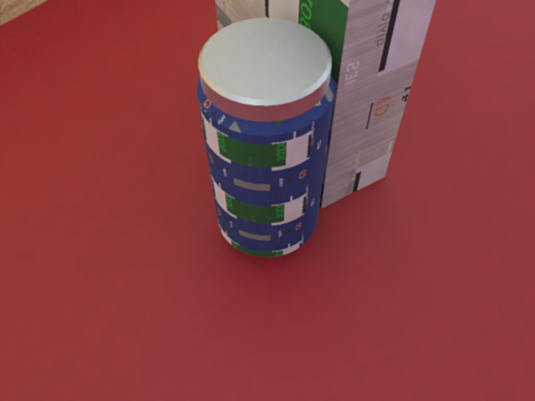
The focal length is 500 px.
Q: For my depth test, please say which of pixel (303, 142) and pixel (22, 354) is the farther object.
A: Pixel (22, 354)
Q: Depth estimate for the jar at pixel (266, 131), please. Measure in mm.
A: 256 millimetres
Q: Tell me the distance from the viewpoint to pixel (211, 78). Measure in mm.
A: 252 millimetres
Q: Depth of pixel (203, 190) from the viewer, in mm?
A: 401 millimetres
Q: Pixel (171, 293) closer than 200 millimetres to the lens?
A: No
